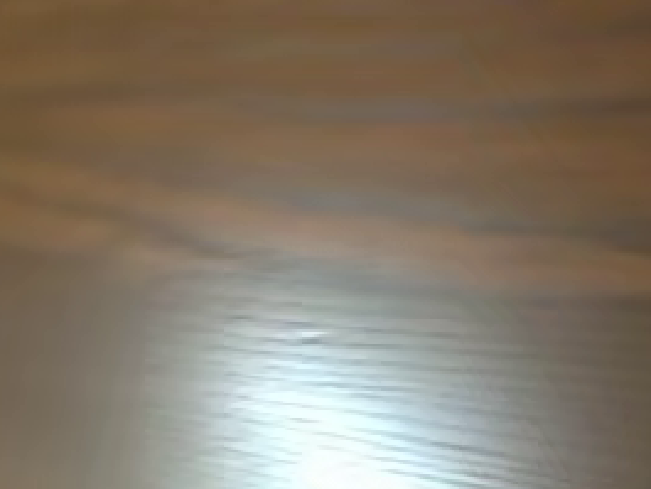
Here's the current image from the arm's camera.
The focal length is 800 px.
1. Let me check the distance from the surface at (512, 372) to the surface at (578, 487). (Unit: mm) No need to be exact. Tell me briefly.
Looks like 36 mm.
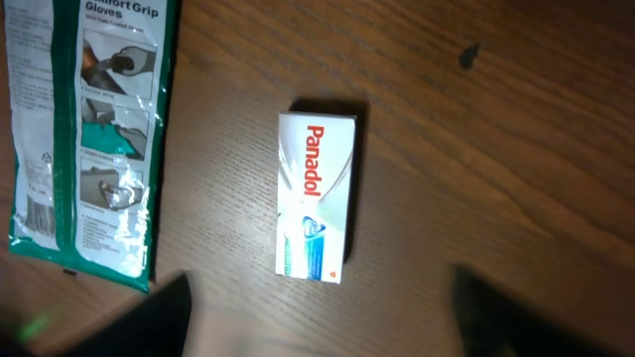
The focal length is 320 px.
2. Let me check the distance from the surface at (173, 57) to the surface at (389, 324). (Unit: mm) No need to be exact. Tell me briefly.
Looks like 270 mm.
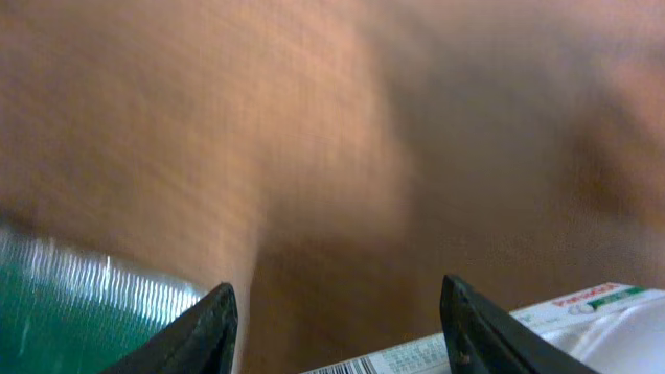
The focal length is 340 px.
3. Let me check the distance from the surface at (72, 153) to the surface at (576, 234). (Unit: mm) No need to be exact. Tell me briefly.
Looks like 184 mm.
